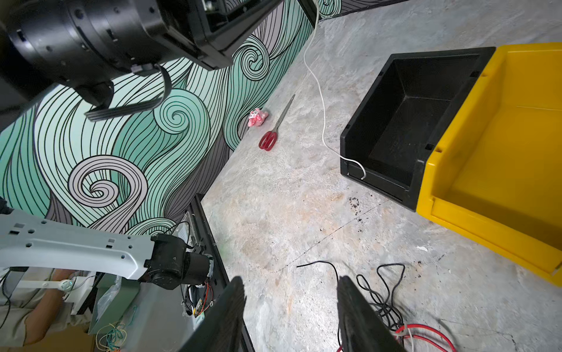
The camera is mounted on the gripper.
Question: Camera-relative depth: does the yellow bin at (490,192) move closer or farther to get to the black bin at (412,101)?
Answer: farther

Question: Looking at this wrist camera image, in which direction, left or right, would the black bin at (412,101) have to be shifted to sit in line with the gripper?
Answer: left

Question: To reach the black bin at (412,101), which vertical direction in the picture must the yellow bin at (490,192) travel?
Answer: up

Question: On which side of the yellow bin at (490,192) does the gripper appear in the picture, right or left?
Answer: left

